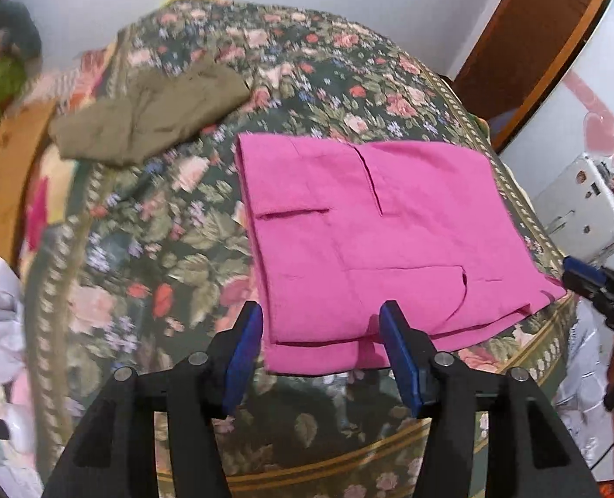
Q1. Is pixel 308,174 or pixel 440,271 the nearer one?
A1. pixel 440,271

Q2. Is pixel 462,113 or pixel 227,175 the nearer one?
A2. pixel 227,175

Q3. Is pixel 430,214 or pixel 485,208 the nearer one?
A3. pixel 430,214

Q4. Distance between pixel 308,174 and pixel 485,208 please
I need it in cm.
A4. approx. 22.6cm

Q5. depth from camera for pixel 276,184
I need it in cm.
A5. approx. 17.9cm

